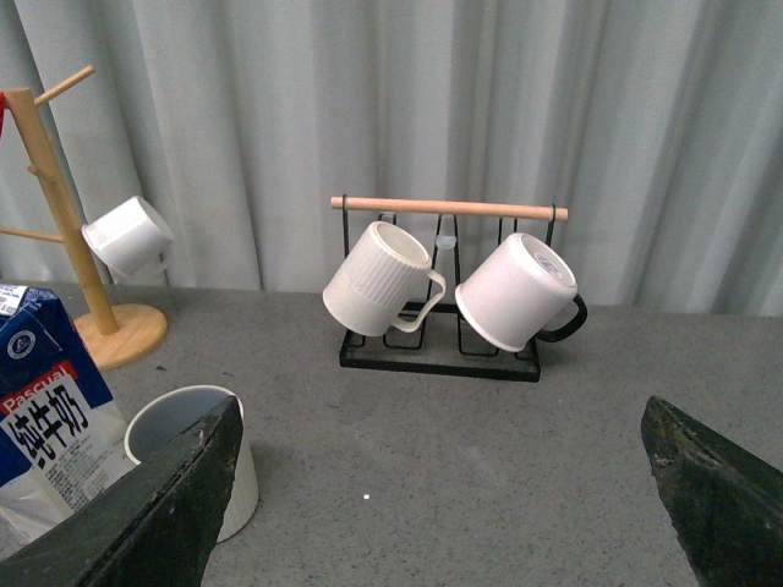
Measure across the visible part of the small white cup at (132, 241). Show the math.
Actual size ~ 7.9 cm
Edges: (102, 259), (165, 222)
Apparent size = sqrt((165 - 102)**2 + (259 - 222)**2) = 73 px
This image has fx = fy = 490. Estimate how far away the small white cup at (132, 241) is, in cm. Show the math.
Distance = focal length * actual size / apparent size = 490 * 7.9 / 73 = 53.0 cm
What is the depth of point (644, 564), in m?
0.36
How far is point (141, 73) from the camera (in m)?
0.58
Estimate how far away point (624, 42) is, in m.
0.54
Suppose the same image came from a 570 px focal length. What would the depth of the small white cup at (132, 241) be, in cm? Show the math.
Distance = focal length * actual size / apparent size = 570 * 7.9 / 73 = 61.7 cm
